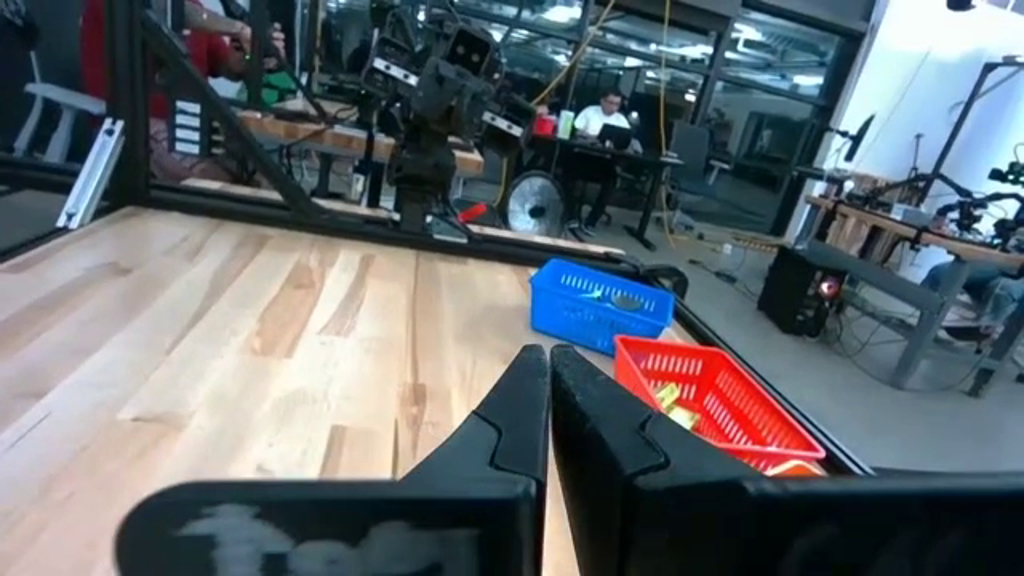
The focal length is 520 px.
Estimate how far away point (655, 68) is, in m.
3.978
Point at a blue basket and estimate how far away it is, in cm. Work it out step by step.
Location: (578, 314)
Endpoints: (532, 291), (660, 330)
Span in pixels = √((660 − 532)² + (330 − 291)²) = 134 px
Physical span ≈ 13.8 cm
Depth = focal length × physical span / span in pixels = 520 × 13.8 / 134 = 53.6 cm
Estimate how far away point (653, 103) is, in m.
4.052
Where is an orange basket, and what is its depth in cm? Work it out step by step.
Location: (748, 426)
Endpoints: (617, 336), (818, 460)
Span in pixels = √((818 − 617)² + (460 − 336)²) = 236 px
Physical span ≈ 18.2 cm
Depth = focal length × physical span / span in pixels = 520 × 18.2 / 236 = 40.1 cm
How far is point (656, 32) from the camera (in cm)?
390.3
